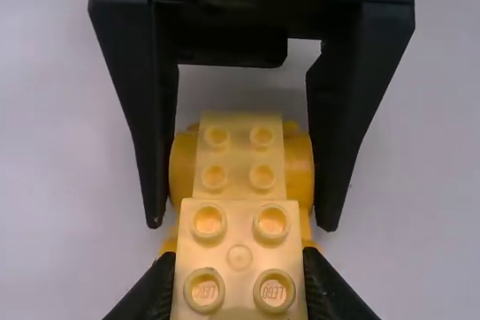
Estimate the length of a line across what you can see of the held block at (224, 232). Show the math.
Actual size ≈ 3.2 cm
Edge pixels: (178, 232), (301, 232)
Size in pixels = 301 - 178 = 123 px
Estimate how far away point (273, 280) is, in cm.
8.2
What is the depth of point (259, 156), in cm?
11.7
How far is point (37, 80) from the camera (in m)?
0.203
